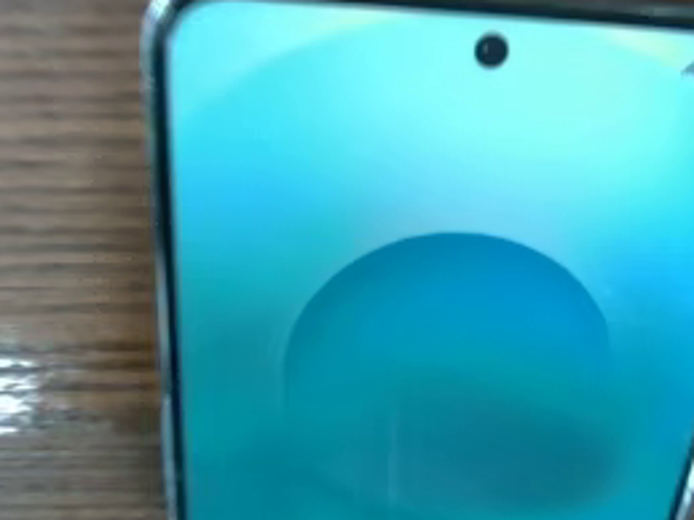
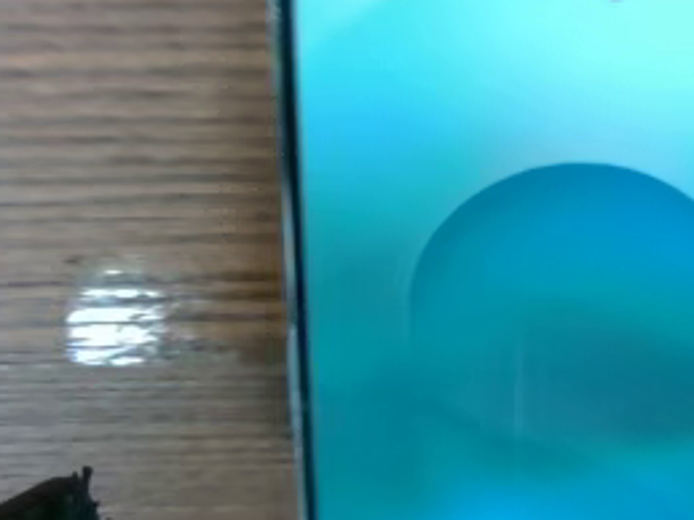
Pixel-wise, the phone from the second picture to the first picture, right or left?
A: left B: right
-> A: left
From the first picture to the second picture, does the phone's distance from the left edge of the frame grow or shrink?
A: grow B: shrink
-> A: grow
